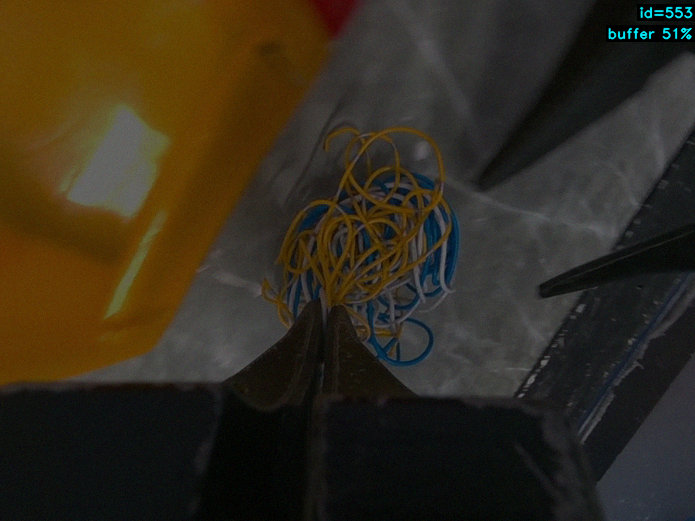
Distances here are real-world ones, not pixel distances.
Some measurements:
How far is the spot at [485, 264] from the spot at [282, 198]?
10.8 centimetres
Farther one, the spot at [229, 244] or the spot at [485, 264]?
the spot at [485, 264]
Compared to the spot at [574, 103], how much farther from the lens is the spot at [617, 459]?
18.7 centimetres
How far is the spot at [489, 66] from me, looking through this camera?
17.9 centimetres
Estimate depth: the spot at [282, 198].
17.4 centimetres
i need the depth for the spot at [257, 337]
19.3 centimetres
